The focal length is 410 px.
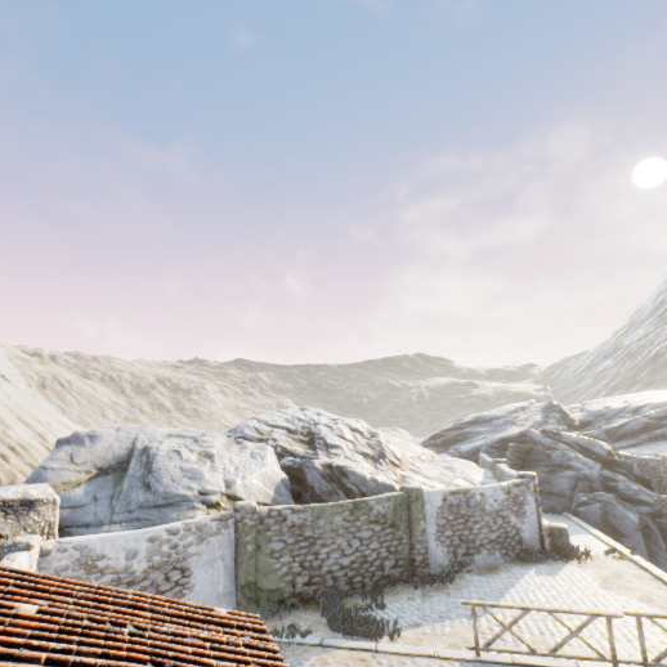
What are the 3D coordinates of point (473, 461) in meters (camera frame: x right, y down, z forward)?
(10.13, 9.60, 30.76)

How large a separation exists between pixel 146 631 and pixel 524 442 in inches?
1105

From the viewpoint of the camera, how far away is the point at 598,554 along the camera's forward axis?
17.2 m

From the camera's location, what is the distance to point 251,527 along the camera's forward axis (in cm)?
1264

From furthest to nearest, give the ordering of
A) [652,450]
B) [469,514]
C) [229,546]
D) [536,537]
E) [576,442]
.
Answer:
[652,450] → [576,442] → [536,537] → [469,514] → [229,546]

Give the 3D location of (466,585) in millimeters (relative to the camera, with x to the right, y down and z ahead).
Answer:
(4532, 8758, 14227)

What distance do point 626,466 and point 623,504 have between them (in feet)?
9.75

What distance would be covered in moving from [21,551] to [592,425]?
38.7m

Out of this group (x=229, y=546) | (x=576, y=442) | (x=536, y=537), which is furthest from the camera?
(x=576, y=442)

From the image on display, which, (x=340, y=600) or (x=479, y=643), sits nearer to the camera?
(x=479, y=643)

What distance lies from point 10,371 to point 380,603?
240ft

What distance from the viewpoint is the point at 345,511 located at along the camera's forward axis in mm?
14112

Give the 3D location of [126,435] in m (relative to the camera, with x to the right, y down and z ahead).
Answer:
(-9.29, 4.66, 17.64)

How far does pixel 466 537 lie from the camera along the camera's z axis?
15879 millimetres

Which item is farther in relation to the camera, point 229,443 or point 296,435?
point 296,435

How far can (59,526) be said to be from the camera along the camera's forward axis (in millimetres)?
11787

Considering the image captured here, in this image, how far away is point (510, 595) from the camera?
43.9 feet

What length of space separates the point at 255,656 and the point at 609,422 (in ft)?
124

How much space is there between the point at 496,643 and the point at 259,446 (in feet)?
37.7

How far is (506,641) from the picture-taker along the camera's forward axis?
10628 millimetres

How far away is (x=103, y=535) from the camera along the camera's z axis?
10365mm

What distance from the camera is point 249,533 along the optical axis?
12576 millimetres
